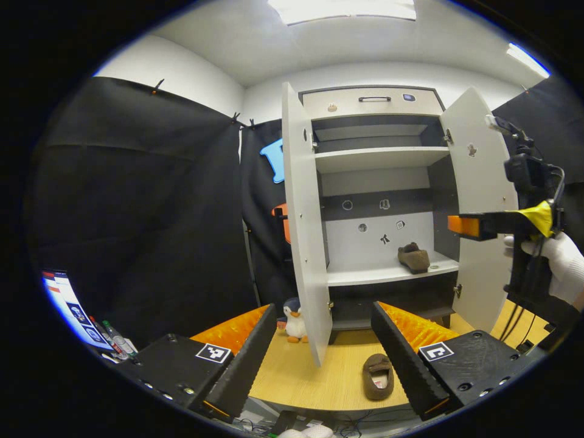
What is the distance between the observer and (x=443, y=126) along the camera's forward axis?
1.392ft

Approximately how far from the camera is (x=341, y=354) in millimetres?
498

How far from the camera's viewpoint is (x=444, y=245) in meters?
0.578

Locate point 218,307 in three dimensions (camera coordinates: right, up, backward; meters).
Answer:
(-0.425, -0.536, -0.915)

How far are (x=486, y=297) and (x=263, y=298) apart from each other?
4.323 ft

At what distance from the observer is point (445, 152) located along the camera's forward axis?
453 millimetres

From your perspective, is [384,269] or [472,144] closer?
[472,144]

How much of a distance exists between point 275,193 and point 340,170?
1.725ft

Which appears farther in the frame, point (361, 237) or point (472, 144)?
point (361, 237)

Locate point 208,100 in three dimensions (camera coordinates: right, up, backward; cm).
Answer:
(-75.2, 108.6, -121.1)

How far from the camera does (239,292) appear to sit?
109.1cm

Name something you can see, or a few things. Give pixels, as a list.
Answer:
- table (330, 371)

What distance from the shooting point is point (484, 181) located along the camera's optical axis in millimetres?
287

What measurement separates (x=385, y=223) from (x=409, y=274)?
1.019 ft

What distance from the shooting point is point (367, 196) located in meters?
0.767

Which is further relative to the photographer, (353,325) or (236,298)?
(236,298)

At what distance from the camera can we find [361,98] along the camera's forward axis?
501 millimetres

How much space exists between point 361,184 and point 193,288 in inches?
37.46
